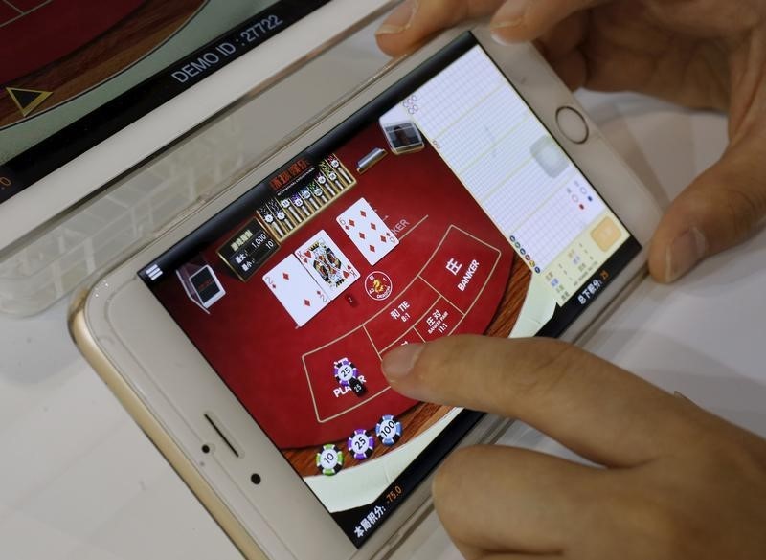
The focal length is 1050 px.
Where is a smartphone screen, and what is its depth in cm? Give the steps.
Pixel: (388, 275)
Edges: (250, 413), (541, 125)
Size in pixels = √((541 − 250)² + (413 − 125)²) = 409 px
Real size ≈ 9.8 cm
Depth = focal length × real size / size in pixels = 1050 × 9.8 / 409 = 25.2 cm
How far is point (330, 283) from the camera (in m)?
0.247
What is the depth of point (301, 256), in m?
0.245
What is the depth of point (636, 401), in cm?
19.8
